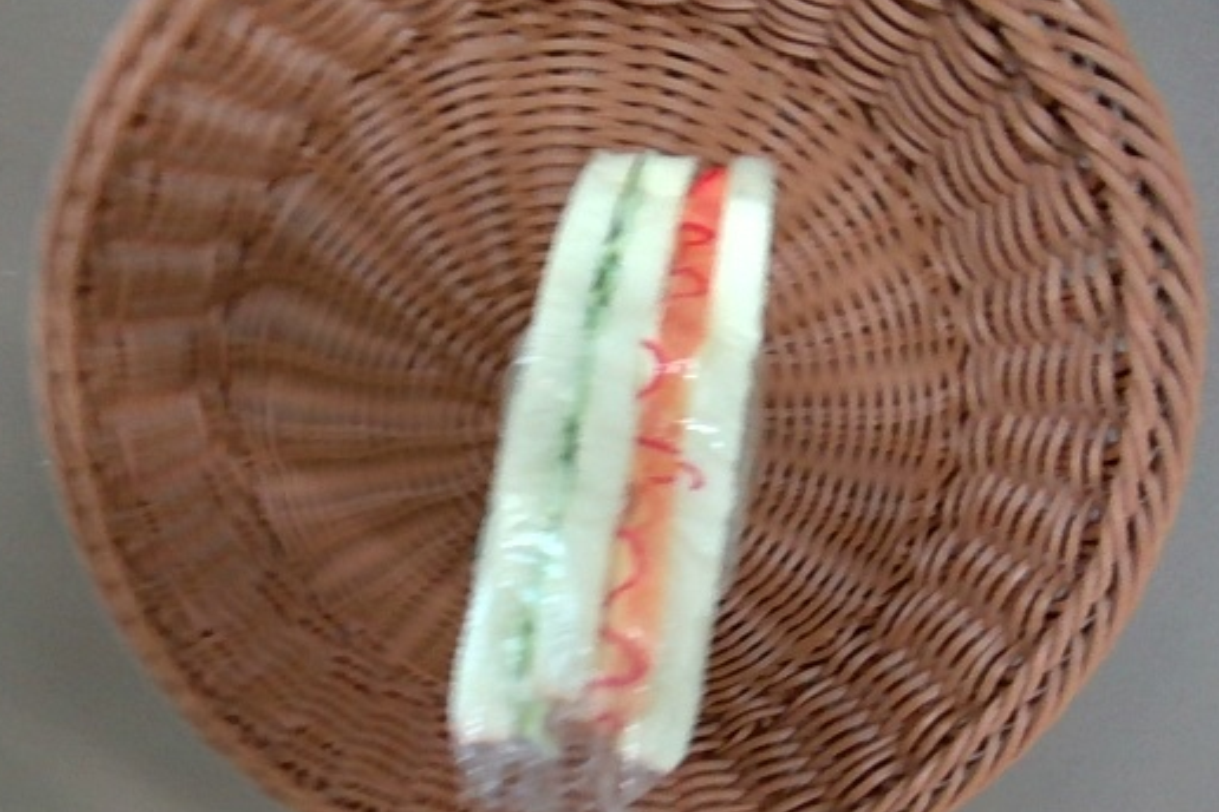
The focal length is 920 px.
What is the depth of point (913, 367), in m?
0.254
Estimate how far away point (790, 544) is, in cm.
27.8
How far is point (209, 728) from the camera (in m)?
0.285
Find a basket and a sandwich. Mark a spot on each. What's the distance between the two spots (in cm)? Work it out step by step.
Basket: pixel (258, 440), depth ~ 29.4 cm
Sandwich: pixel (627, 485), depth ~ 18.8 cm
Difference in the image plane ~ 10.6 cm
Depth difference = 29.4 - 18.8 = 10.6 cm
Distance = sqrt(difference in the image plane**2 + depth difference**2) = sqrt(10.6**2 + 10.6**2) = 15.0 cm
